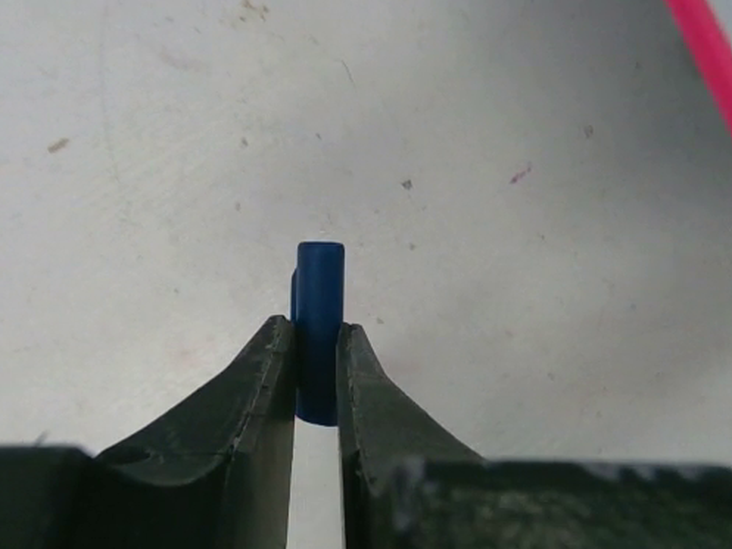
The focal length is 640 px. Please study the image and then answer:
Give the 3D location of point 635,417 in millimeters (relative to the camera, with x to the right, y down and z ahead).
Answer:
(124, 66, 299)

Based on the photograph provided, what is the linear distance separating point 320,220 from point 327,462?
0.117 metres

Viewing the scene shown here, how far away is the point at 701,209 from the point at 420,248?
0.137 metres

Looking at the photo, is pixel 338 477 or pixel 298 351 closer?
pixel 298 351

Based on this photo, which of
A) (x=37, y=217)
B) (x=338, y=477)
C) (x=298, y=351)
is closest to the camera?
(x=298, y=351)

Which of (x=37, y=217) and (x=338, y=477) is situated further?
(x=37, y=217)

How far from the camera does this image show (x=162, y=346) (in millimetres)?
312

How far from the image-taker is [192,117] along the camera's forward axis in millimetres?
329

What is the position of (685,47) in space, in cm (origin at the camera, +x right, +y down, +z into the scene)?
(16.2, -11.5, 32.5)

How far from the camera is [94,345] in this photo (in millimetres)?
313

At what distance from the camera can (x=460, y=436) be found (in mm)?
301

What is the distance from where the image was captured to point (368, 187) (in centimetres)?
32.0

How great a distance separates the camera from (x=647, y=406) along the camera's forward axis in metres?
0.300

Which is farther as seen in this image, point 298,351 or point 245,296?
point 245,296

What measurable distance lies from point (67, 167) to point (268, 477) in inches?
11.09

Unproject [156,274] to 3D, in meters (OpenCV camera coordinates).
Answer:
(-0.106, 0.000, 0.317)

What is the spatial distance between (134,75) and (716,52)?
28.7 cm

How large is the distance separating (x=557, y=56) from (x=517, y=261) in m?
0.109

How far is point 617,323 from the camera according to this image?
30.6 cm

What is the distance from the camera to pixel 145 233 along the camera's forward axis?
32.0 cm

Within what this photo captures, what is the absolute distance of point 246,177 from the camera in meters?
0.323

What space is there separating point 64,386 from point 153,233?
0.088 m

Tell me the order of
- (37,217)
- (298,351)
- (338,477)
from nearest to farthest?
(298,351), (338,477), (37,217)
